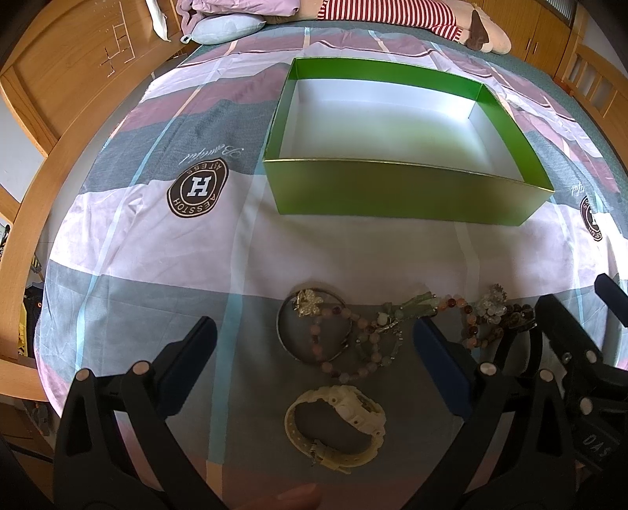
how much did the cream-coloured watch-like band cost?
Can't tell, the photo doesn't show any price for it.
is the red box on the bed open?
It's open, but the box is green, not red.
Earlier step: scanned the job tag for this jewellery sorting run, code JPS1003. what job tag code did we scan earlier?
JPS1003
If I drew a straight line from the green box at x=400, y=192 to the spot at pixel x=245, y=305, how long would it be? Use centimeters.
15.2cm.
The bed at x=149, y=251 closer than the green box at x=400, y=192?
No.
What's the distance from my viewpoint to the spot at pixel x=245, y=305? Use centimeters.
18.5cm.
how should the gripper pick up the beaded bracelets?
Pinch them gently and lift slowly so the strings don't snag or snap.
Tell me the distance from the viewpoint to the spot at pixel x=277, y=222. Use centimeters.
21.5cm.
